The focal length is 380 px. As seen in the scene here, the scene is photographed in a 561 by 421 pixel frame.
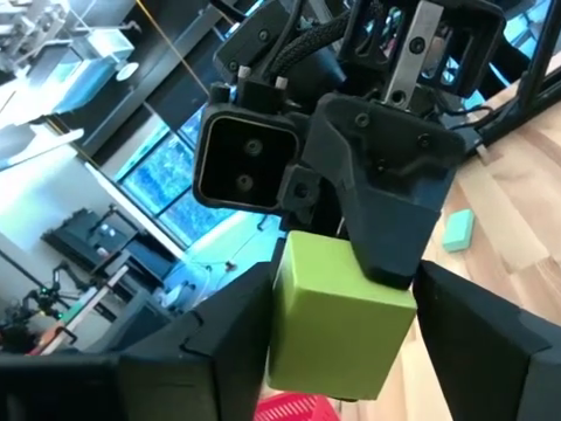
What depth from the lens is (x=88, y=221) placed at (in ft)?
14.578

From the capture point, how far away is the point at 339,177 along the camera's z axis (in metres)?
0.138

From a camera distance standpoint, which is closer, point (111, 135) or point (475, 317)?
point (475, 317)

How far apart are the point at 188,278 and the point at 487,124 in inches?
173.22

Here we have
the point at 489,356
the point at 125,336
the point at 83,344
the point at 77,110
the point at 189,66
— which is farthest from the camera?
the point at 77,110

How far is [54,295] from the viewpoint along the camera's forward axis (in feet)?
11.536

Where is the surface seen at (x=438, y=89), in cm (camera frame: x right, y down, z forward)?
(6.6, -5.1, 15.4)

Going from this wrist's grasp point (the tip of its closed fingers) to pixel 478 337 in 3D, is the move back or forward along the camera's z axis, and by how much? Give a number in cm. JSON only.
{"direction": "back", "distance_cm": 4.0}

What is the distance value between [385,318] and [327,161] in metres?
0.075

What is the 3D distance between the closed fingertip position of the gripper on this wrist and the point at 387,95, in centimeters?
8.4

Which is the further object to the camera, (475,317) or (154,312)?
(154,312)

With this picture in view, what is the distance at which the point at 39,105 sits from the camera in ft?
13.089

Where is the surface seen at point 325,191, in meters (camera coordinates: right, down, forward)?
(0.022, -0.009, 0.183)

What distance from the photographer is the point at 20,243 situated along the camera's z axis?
13.137 ft

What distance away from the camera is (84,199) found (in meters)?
4.770

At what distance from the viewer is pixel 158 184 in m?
5.065

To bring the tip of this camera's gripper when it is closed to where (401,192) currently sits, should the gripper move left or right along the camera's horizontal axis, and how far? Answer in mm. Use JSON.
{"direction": "right", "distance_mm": 24}

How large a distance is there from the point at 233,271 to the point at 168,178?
6.125ft

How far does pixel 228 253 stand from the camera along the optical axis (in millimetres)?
4416

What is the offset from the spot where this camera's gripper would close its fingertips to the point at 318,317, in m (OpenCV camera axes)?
(-0.009, 0.006, -0.018)

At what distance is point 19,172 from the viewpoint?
14.409 feet

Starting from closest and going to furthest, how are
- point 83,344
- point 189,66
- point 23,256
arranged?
point 83,344
point 23,256
point 189,66

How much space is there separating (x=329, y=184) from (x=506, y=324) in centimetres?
12.2

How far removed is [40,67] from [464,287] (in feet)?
14.354

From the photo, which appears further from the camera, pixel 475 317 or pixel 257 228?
pixel 257 228

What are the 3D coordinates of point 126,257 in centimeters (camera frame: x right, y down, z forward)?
(-162.1, 50.2, 412.7)

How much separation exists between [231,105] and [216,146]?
2.2 cm
